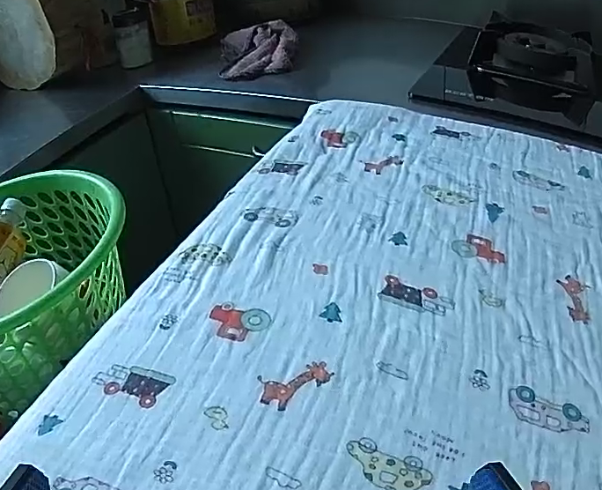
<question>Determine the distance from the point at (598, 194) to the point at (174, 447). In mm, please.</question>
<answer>461</answer>
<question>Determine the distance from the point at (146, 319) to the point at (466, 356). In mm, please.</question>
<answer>232</answer>
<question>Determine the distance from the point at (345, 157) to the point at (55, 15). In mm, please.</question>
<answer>579</answer>
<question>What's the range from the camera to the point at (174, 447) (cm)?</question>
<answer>30.1</answer>
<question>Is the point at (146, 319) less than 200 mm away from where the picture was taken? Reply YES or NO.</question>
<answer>NO</answer>
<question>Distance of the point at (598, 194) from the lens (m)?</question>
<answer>0.493</answer>
